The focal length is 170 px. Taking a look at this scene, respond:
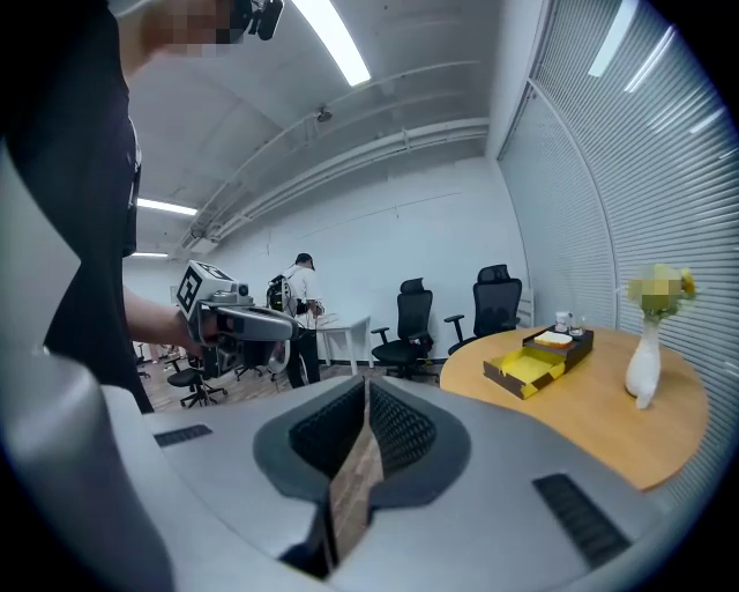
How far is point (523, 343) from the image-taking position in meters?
0.557

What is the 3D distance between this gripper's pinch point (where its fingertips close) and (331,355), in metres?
2.844

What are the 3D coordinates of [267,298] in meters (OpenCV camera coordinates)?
(-1.265, 0.088, 1.910)

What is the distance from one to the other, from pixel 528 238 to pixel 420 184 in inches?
58.43

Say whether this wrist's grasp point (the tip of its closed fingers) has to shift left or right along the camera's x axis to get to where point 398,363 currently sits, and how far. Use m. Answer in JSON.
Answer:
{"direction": "right", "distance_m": 0.254}

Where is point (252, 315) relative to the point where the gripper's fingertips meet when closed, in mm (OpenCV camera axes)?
(-138, -25, 79)

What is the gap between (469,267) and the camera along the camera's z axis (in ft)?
6.357

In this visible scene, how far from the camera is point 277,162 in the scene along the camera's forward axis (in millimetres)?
2273

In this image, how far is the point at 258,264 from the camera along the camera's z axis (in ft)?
10.541

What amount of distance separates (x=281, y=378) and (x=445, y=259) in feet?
9.353

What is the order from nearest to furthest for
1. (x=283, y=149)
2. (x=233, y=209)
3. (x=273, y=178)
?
1. (x=283, y=149)
2. (x=273, y=178)
3. (x=233, y=209)

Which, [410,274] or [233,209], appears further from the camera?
[233,209]

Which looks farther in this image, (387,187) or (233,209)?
(233,209)

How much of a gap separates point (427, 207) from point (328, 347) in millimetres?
2528

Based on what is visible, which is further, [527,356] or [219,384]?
[219,384]

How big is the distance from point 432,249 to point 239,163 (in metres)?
3.288

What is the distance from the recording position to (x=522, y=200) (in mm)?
1320

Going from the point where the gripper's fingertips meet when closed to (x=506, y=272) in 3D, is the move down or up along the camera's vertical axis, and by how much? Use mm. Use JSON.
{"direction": "up", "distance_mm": 232}

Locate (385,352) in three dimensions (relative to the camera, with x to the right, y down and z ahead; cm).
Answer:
(13.2, 63.4, 176.5)

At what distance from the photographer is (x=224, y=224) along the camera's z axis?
281.6 cm

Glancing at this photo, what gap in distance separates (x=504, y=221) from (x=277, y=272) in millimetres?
3624

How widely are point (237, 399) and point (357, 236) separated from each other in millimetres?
2761

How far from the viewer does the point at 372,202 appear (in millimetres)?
2344

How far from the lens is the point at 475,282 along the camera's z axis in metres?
1.920

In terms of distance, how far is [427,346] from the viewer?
1.732m

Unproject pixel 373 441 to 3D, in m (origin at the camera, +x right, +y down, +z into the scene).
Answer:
(0.008, 1.107, 1.057)

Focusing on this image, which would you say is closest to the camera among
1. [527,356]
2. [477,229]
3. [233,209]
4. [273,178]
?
[527,356]
